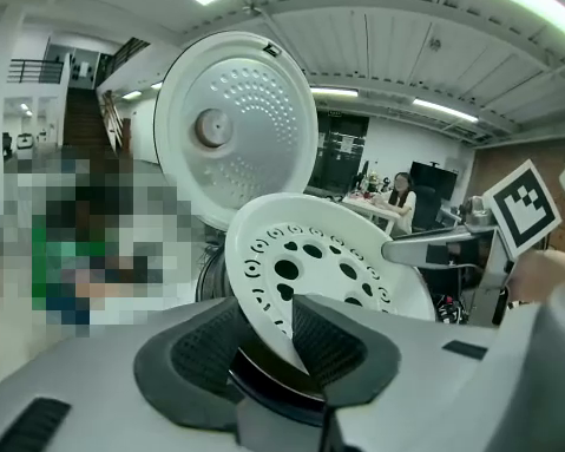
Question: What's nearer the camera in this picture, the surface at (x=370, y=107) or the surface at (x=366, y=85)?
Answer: surface at (x=366, y=85)

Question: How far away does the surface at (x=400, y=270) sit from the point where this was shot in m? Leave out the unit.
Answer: 0.20

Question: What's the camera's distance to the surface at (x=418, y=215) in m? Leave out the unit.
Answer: 2.11

